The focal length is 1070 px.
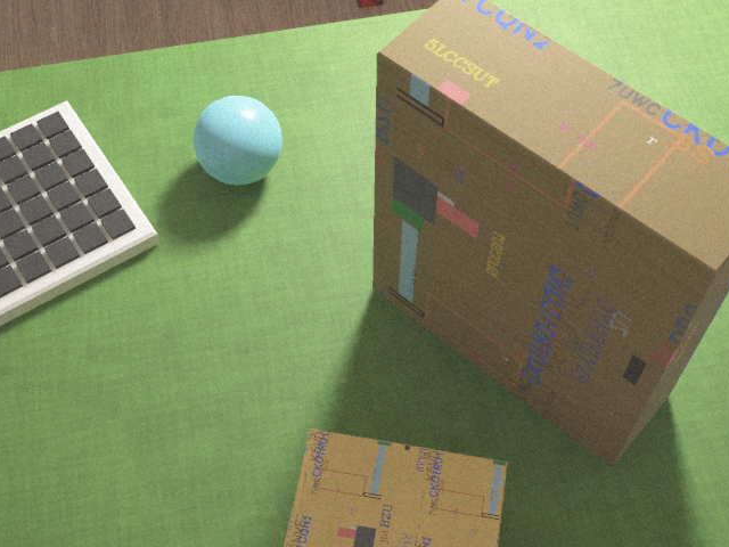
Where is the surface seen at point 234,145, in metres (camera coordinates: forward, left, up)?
(0.656, 0.080, 0.079)

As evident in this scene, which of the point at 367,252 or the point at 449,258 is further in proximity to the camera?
the point at 367,252

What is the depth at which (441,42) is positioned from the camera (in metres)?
0.485

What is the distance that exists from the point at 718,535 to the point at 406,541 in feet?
0.602

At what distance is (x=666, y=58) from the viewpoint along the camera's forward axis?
2.494 feet

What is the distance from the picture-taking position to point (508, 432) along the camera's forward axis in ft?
1.999

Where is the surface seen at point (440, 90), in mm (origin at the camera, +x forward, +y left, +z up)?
(470, -33, 80)

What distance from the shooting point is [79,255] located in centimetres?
65.3

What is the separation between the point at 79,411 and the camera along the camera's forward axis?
24.23 inches

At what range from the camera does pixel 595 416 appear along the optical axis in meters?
0.570

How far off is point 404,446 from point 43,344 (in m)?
0.238

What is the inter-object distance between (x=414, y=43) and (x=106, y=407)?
0.283 meters

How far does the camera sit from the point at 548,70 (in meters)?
0.476

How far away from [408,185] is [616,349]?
13.2 cm

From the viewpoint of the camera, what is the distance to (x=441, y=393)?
0.622 m

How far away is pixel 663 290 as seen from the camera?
0.452 m

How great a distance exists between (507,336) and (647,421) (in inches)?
3.90

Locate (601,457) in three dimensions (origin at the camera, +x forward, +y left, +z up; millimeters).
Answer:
(597, -133, -103)

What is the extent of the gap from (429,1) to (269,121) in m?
1.387
